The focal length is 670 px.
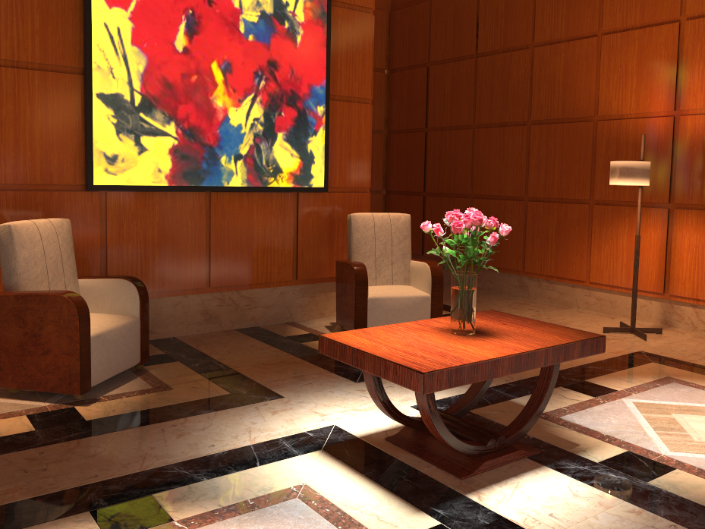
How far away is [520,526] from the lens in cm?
251

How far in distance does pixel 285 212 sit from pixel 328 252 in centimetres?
57

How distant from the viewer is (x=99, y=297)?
431cm

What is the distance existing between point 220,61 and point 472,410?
3.18 meters

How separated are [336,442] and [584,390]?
1728 millimetres

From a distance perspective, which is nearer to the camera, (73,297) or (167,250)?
(73,297)

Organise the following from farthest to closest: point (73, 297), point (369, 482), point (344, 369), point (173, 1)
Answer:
point (173, 1), point (344, 369), point (73, 297), point (369, 482)

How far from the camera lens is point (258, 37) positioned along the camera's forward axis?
17.2ft

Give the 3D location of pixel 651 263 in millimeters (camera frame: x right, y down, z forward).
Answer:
(2683, -8, 6032)

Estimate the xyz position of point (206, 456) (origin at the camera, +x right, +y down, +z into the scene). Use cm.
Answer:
(-66, 86, 306)

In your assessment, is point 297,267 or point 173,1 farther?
point 297,267

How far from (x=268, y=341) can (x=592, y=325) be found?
9.40ft

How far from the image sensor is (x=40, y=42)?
14.4ft

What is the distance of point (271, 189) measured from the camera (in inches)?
215

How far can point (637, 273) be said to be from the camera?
559 cm

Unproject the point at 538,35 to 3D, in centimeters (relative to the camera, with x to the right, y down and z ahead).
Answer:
(192, -237, 685)

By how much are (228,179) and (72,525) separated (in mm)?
3210

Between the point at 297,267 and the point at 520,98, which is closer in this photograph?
the point at 297,267

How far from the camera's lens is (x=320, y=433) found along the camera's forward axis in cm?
335

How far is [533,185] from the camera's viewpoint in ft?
23.1

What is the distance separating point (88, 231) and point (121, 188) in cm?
38

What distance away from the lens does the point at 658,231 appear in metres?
5.96

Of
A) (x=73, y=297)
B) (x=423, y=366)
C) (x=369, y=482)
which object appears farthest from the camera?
(x=73, y=297)
